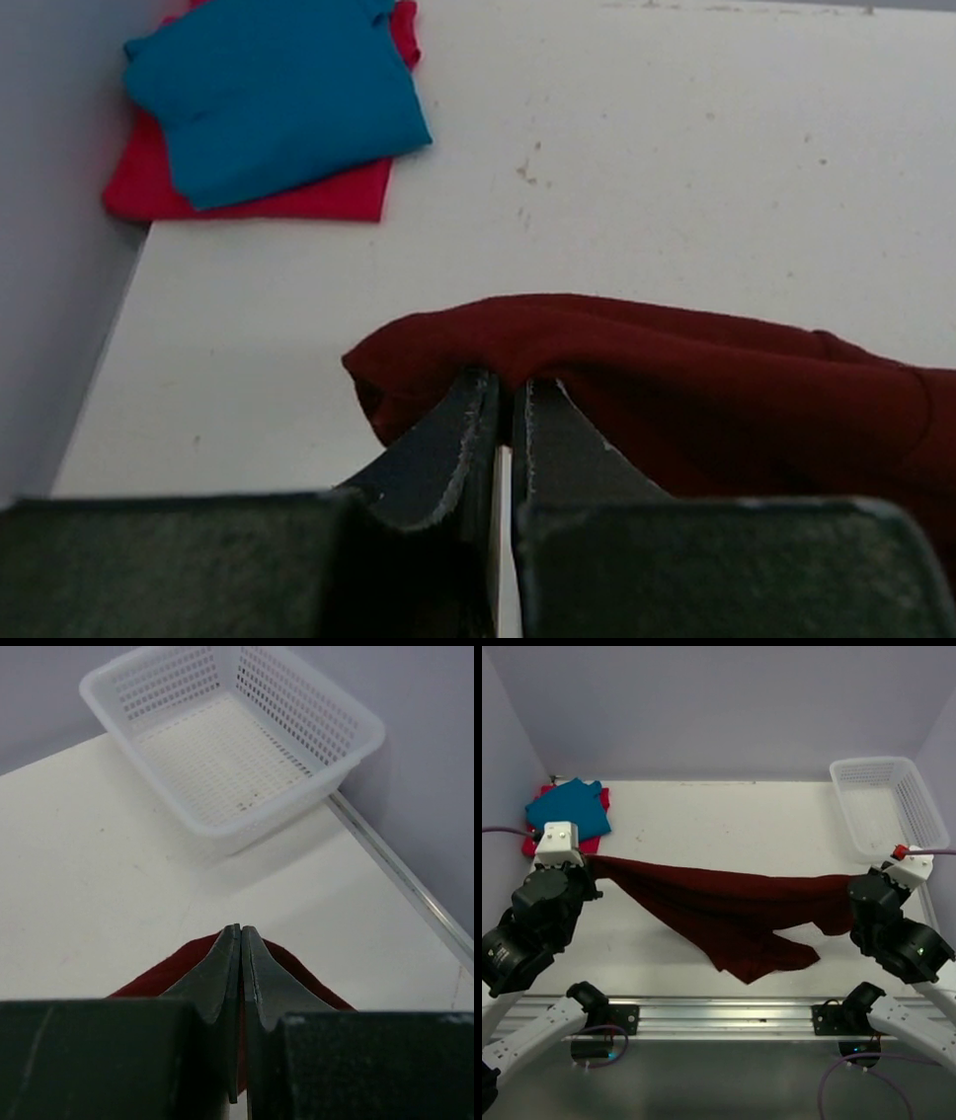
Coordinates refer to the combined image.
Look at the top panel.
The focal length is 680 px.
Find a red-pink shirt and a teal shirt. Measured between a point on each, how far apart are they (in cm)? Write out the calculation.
Red-pink shirt: pixel (320, 190), depth ≈ 54.4 cm
Teal shirt: pixel (274, 79), depth ≈ 54.2 cm
Difference across the image ≈ 9.7 cm
Depth difference = 54.4 − 54.2 = 0.2 cm
Straight-line distance = √(difference across the image² + depth difference²) = √(9.7² + 0.2²) = 9.7 cm
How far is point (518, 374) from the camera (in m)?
0.121
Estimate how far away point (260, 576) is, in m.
0.031
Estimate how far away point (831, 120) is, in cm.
62.9
